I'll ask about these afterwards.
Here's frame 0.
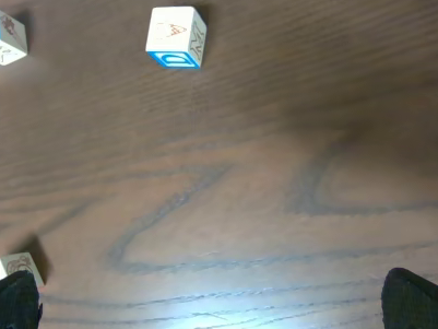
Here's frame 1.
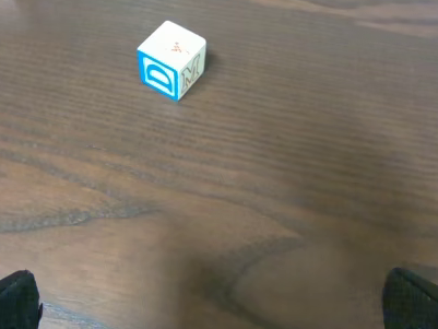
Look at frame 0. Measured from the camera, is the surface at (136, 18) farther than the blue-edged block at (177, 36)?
yes
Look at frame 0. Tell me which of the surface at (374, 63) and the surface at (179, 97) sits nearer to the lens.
The closer one is the surface at (374, 63).
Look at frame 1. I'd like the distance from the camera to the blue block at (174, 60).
It's roughly 20.4 cm from the lens.
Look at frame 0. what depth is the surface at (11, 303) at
8.1 cm from the camera.
